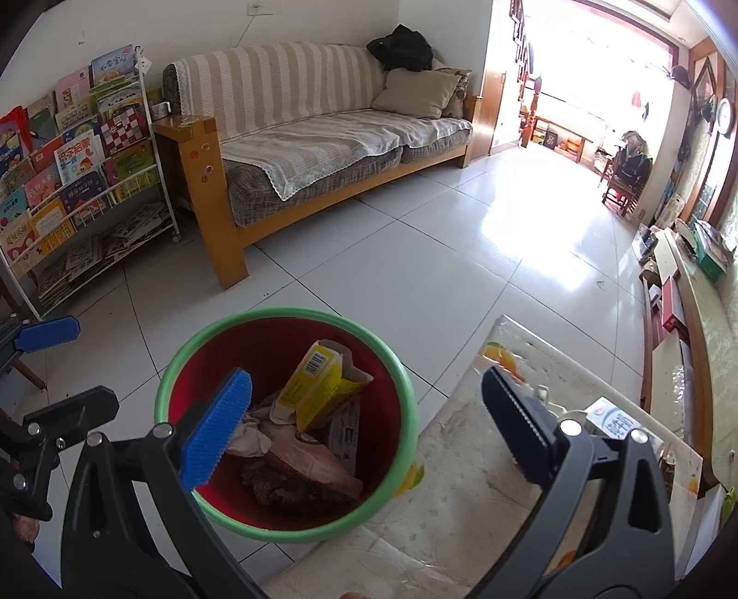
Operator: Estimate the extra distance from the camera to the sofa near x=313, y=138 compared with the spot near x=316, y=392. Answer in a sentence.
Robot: Relative to the spot near x=316, y=392, the sofa near x=313, y=138 is further back by 0.712 m.
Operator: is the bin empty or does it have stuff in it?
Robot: It has some rubbish in it, including a yellow wrapper.
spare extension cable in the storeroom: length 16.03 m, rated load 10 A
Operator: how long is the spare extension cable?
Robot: 16.03 m
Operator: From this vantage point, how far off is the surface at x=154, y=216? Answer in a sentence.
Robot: The distance between the lens and the surface at x=154, y=216 is 1.055 m.
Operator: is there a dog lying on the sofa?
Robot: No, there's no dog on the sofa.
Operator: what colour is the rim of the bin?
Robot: Light green
